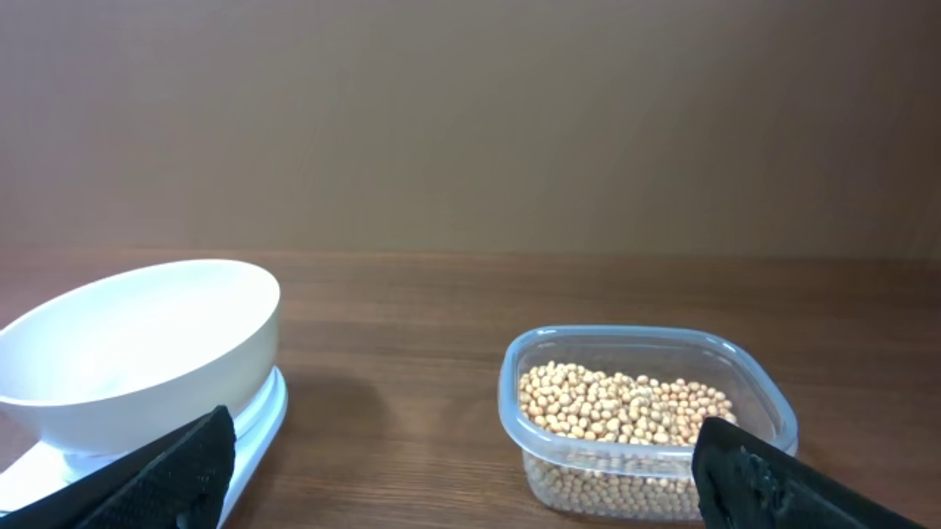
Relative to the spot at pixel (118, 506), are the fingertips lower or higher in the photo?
Higher
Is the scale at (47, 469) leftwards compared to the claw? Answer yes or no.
Yes
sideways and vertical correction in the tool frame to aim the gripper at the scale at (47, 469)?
Left by 0.265 m; down by 0.172 m
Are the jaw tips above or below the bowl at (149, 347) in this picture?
Below
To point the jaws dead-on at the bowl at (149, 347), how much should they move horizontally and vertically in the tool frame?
Left by 0.245 m; down by 0.138 m
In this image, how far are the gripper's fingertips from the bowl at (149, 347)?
0.363 m
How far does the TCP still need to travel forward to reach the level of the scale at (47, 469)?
0.144 m
